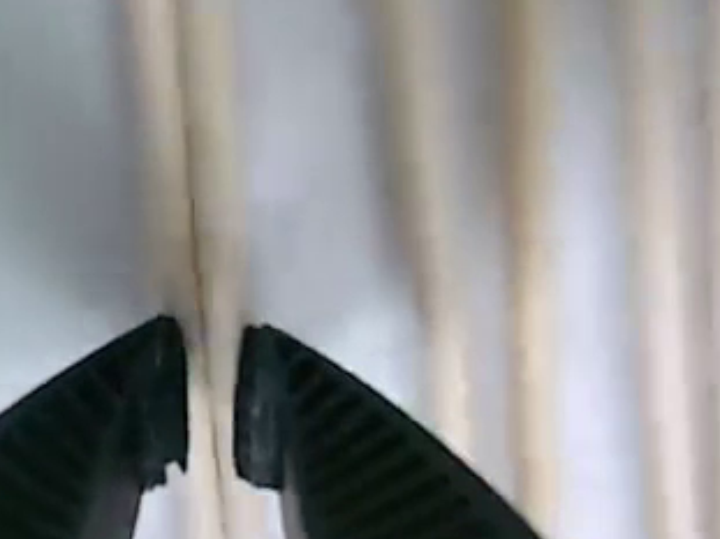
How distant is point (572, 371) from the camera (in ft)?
0.55

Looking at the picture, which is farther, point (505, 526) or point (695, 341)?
point (695, 341)

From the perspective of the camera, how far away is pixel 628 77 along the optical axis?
15.0cm

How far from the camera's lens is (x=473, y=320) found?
0.16 m

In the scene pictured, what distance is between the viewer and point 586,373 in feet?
0.55

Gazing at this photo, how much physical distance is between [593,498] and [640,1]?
78 millimetres

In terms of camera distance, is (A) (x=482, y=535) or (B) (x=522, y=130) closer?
(A) (x=482, y=535)

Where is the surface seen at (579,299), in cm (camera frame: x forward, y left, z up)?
(16.2, -3.2, -0.4)

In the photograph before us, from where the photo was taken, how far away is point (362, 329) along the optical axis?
0.16 meters

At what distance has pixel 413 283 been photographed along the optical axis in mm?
157

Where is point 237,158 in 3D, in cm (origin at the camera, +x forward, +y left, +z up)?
(14.4, 1.7, 1.5)

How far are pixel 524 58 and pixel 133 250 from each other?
6.0 cm

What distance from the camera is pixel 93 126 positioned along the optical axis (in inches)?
4.97

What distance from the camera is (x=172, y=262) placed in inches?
5.50

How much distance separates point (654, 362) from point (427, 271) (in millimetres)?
38

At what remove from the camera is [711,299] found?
16.5 cm

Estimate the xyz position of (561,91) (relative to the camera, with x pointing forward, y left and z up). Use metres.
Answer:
(0.150, -0.028, 0.025)

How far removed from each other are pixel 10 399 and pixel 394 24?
73 millimetres

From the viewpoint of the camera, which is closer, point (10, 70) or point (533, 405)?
point (10, 70)
